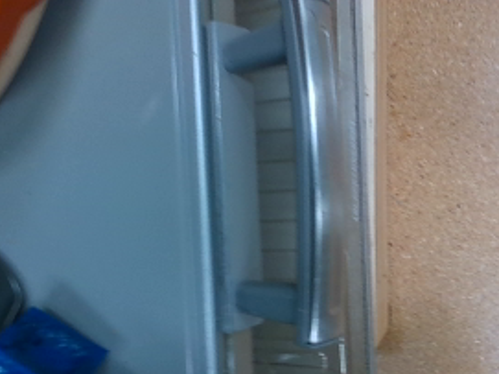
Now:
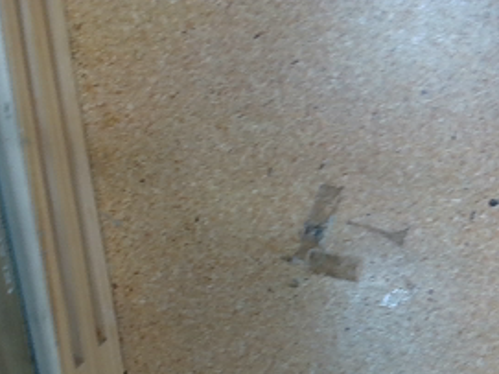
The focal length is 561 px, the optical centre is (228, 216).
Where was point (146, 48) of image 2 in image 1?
[439, 92]
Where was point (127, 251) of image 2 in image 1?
[403, 222]
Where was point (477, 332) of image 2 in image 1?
out of view
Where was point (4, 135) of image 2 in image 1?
[367, 136]
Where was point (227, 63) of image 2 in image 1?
[496, 105]
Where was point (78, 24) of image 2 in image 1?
[394, 74]
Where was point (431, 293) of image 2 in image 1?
out of view
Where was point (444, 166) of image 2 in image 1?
out of view
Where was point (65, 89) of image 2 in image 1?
[384, 113]
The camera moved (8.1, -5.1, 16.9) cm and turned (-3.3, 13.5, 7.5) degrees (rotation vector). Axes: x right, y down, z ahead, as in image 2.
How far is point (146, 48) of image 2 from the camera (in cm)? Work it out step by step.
Match in image 1: (439, 92)
Lens distortion: small
With the camera's turn undone = (439, 92) rotated by (3.3, -13.5, -7.5) degrees = (281, 48)
Parallax in x = 281 - 146 = 135 px
Pixels from centre = 281 - 228 = 53 px
Depth = (focal length × move right - pixels from centre × move ahead) / parallax = (561 × 8.1 - 53 × 16.9) / 135 = (4544.1 - 895.7) / 135 = 3648.4 / 135 = 27.0 cm
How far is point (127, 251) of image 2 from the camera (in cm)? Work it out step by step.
Match in image 1: (403, 222)
Lens distortion: small
With the camera's turn undone = (403, 222) rotated by (3.3, -13.5, -7.5) degrees = (263, 177)
Parallax in x = 263 - 127 = 136 px
Pixels from centre = 263 - 228 = 35 px
Depth = (focal length × move right - pixels from centre × move ahead) / parallax = (561 × 8.1 - 35 × 16.9) / 136 = (4544.1 - 591.5) / 136 = 3952.6 / 136 = 29.1 cm
